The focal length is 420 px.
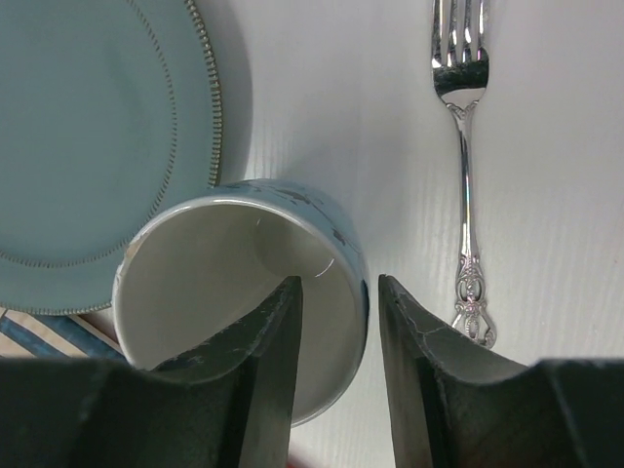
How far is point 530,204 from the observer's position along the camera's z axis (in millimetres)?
205

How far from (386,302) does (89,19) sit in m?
0.203

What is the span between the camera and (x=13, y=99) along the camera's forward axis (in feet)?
0.761

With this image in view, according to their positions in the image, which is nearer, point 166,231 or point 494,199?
point 166,231

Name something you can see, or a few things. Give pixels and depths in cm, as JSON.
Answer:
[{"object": "ornate handle", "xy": [464, 195], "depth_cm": 20.9}]

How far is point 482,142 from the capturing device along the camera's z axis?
0.202 meters

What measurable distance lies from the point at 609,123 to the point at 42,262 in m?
0.307

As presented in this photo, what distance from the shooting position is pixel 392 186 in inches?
8.46

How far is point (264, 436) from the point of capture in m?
0.080

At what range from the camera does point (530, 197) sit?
20.5 cm

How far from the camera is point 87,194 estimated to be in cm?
23.8

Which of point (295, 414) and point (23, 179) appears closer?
point (295, 414)

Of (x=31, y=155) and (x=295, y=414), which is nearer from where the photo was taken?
(x=295, y=414)

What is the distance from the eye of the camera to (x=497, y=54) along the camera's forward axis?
19.1cm

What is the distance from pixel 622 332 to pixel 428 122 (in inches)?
6.10

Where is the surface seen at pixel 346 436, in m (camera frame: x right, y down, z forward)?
(0.022, 0.125, 0.259)

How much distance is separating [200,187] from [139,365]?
0.100 m

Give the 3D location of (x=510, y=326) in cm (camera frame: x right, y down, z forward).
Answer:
(10.9, 5.1, 22.3)
